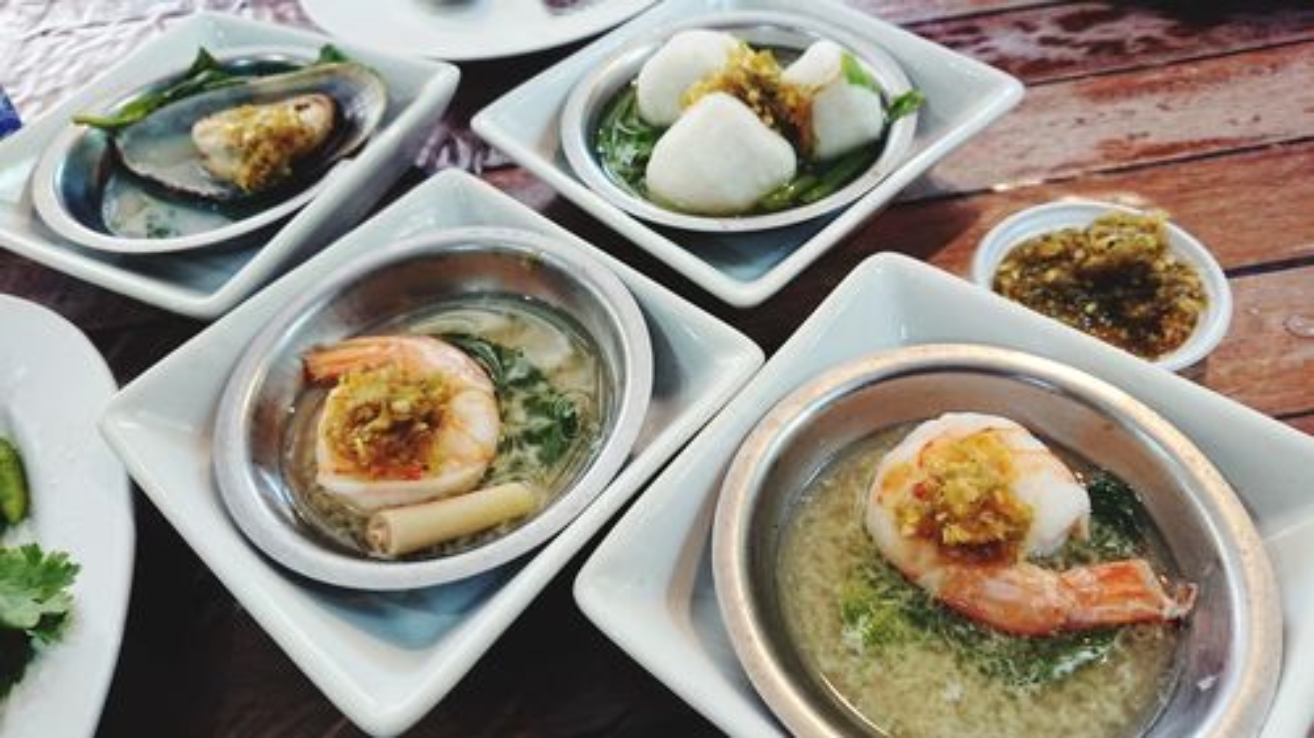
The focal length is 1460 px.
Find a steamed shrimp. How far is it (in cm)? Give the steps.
Position in the image: (997, 526)
Edges: (884, 460), (1178, 618)
Span in the image = √((1178 - 884)² + (618 - 460)²) = 334 px
True span ≈ 6.5 cm
Distance from the camera = focal length × true span / span in the image = 1460 × 6.5 / 334 = 28.4 cm
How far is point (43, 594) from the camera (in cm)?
29.5
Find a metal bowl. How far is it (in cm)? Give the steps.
Position in the image: (1055, 413)
Edges: (729, 471), (1270, 571)
Span in the image = √((1270 - 729)² + (571 - 471)²) = 550 px
True span ≈ 11.0 cm
Distance from the camera = focal length × true span / span in the image = 1460 × 11.0 / 550 = 29.2 cm
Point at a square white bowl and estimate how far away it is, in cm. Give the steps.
Position in the image: (400, 623)
Edges: (206, 560), (731, 329)
Span in the image = √((731 - 206)² + (560 - 329)²) = 574 px
True span ≈ 11.8 cm
Distance from the camera = focal length × true span / span in the image = 1460 × 11.8 / 574 = 30.0 cm
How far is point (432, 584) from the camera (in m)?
0.290
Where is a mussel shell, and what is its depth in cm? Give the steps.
Position in the image: (177, 119)
Edges: (119, 158), (387, 95)
Span in the image = √((387 - 119)² + (158 - 95)²) = 275 px
True span ≈ 8.2 cm
Distance from the camera = focal length × true span / span in the image = 1460 × 8.2 / 275 = 43.5 cm
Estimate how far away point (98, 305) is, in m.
0.402
